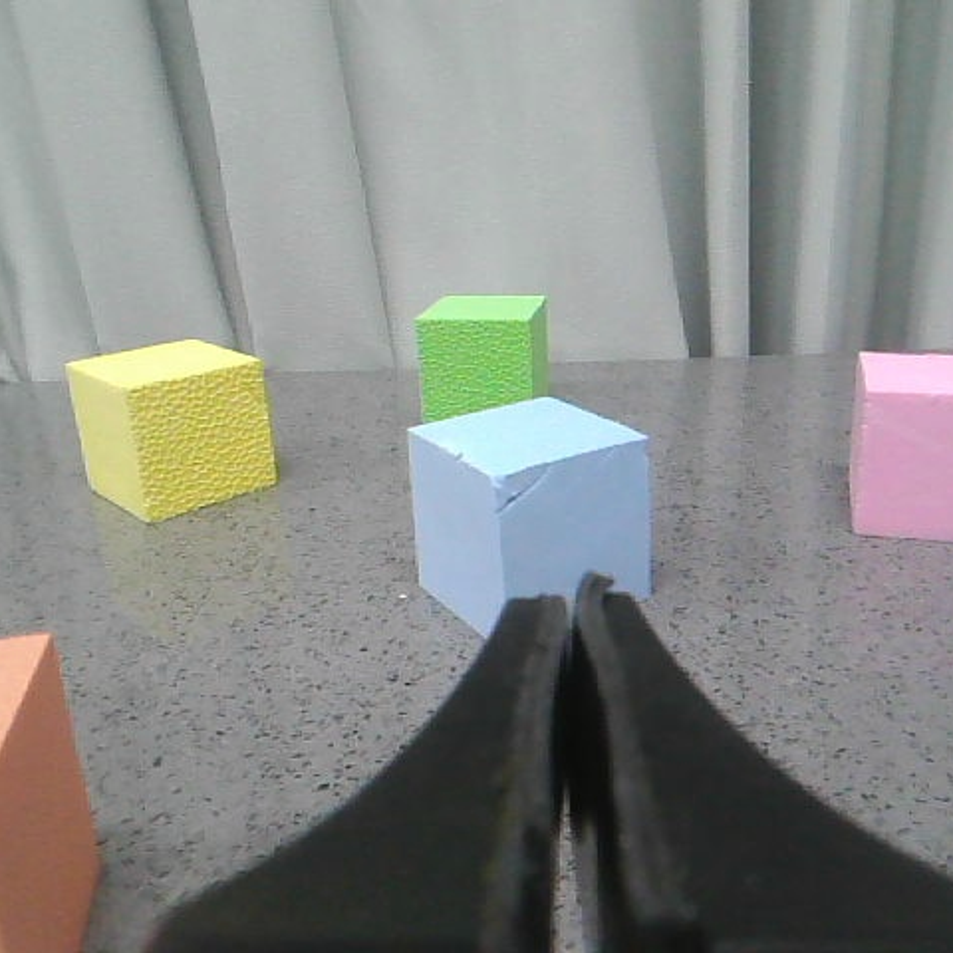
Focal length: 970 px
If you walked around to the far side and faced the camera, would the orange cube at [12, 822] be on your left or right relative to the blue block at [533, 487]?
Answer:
right
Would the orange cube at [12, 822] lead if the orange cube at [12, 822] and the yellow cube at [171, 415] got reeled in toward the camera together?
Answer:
yes
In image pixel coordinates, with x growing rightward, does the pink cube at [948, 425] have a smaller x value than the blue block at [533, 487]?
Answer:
no
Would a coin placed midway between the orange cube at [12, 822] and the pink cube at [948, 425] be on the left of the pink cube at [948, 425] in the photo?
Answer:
yes
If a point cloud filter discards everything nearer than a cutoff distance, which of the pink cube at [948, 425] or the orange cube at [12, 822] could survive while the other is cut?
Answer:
the pink cube
